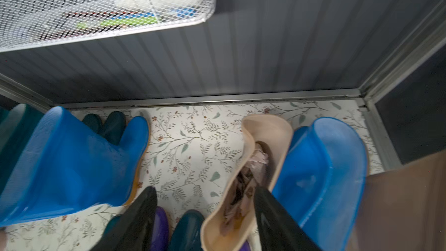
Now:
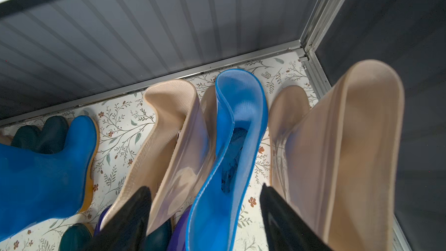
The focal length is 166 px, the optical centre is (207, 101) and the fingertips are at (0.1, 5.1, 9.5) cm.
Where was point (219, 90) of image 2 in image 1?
[317, 134]
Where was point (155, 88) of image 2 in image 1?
[251, 118]
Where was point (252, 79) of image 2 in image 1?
[349, 130]
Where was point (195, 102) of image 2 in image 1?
[290, 139]
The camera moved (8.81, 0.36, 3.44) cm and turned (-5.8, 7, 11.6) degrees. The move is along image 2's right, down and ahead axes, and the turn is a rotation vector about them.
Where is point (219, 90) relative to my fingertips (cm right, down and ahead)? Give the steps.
In image 1: (317, 134)
Lens distortion: small
With the camera's turn undone = (317, 134) rotated by (5.8, -7, -11.6) degrees = (292, 96)
Shift in x = 292 - 219 = 73 px
Pixels from centre = 292 - 207 = 85 px
Depth = (focal length × move right - pixels from centre × move ahead) / shift = (166 × 8.81 - 85 × 3.44) / 73 = (1462.46 - 292.4) / 73 = 1170.06 / 73 = 16.0 cm
Right of the camera = (x - centre x) × depth / focal length = (219 - 207) × 16.0 / 166 = 1.2 cm
Down from the camera = (y - centre y) × depth / focal length = (90 - 101) × 16.0 / 166 = -1.1 cm
Offset = (right, down, depth) - fingertips = (1.2, -1.1, 16.0) - (0.1, 5.1, 9.5) = (1.1, -6.2, 6.5) cm
Between the fingers? no
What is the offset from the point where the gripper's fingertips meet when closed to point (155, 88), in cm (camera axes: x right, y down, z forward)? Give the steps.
In image 1: (251, 118)
Lens distortion: small
With the camera's turn undone = (251, 118) rotated by (5.8, -7, -11.6) degrees = (231, 94)
Shift in x = 231 - 155 = 76 px
Pixels from centre = 231 - 207 = 24 px
Depth = (focal length × move right - pixels from centre × move ahead) / shift = (166 × 8.81 - 24 × 3.44) / 76 = (1462.46 - 82.56) / 76 = 1379.9 / 76 = 18.2 cm
Right of the camera = (x - centre x) × depth / focal length = (155 - 207) × 18.2 / 166 = -5.7 cm
Down from the camera = (y - centre y) × depth / focal length = (88 - 101) × 18.2 / 166 = -1.4 cm
Offset = (right, down, depth) - fingertips = (-5.7, -1.4, 18.2) - (0.1, 5.1, 9.5) = (-5.8, -6.5, 8.7) cm
Between the fingers? no
